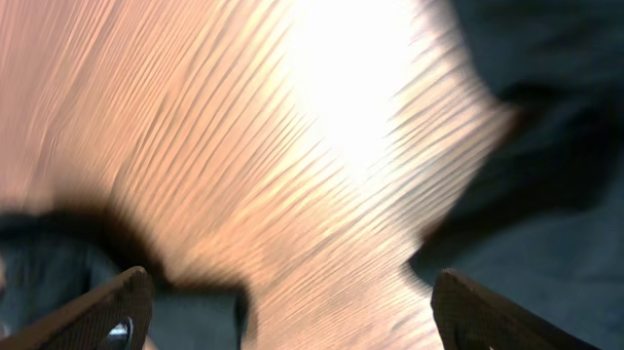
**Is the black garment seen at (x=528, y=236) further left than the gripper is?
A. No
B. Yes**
A. No

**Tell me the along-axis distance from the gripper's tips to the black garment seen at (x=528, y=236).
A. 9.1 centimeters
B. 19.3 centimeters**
A. 9.1 centimeters

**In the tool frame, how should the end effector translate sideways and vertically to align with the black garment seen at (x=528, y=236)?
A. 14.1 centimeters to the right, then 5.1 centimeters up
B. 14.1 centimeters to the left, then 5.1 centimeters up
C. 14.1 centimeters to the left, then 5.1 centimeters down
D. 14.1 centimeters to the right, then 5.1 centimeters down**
D. 14.1 centimeters to the right, then 5.1 centimeters down

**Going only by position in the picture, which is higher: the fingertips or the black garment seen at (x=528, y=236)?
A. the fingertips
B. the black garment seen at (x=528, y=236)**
B. the black garment seen at (x=528, y=236)

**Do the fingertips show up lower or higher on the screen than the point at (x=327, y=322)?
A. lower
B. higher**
B. higher

